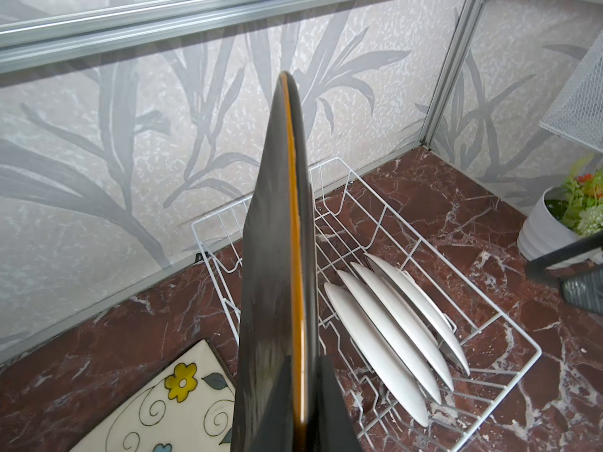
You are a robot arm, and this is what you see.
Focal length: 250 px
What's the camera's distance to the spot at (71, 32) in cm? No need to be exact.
around 26 centimetres
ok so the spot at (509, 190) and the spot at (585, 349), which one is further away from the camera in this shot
the spot at (509, 190)
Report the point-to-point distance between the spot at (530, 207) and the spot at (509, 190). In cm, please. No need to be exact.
around 6 centimetres
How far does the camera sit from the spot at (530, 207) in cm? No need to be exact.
around 63 centimetres
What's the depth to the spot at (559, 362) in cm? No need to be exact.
around 41 centimetres
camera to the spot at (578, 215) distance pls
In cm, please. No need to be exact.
around 42 centimetres
